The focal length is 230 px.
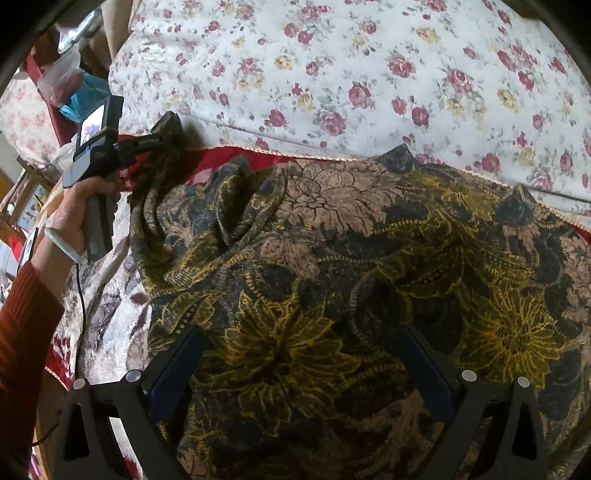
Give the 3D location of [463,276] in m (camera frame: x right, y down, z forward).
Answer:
(0.114, 0.010, 0.126)

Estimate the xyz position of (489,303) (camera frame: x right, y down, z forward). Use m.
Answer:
(0.130, 0.028, 0.111)

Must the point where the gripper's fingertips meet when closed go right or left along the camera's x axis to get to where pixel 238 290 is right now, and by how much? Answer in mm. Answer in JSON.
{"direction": "left", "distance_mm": 41}

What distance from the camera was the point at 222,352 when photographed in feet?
0.438

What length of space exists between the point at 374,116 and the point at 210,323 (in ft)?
0.823

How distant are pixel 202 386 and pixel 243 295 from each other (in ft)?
0.214

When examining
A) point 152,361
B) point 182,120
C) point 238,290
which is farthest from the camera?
point 182,120

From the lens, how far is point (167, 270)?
0.171 meters

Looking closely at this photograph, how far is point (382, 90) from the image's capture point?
0.576 ft

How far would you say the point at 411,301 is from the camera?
0.419 feet

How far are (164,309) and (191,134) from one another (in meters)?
0.338

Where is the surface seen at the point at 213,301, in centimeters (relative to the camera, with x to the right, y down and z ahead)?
(-5.9, 2.8, 15.2)

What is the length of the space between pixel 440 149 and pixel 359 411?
0.817ft

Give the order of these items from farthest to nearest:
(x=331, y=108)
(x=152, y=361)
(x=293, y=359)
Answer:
(x=331, y=108) → (x=293, y=359) → (x=152, y=361)

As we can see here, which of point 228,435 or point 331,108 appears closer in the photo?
point 228,435

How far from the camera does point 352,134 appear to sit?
0.738ft

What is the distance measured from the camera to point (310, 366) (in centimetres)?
11.7

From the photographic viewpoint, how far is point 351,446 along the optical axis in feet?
0.288

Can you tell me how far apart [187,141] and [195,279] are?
12.94 inches

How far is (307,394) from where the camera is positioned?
10.7cm

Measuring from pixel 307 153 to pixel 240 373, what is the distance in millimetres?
258

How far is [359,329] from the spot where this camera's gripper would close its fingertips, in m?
0.036

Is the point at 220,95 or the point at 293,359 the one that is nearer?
the point at 293,359

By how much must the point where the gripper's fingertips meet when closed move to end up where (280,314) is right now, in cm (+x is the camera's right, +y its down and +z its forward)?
(-1.1, -0.4, 0.7)

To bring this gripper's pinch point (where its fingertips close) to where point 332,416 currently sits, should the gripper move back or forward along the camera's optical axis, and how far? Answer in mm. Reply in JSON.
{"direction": "back", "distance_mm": 30}

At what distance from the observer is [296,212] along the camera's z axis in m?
0.182

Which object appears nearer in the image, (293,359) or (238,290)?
(293,359)
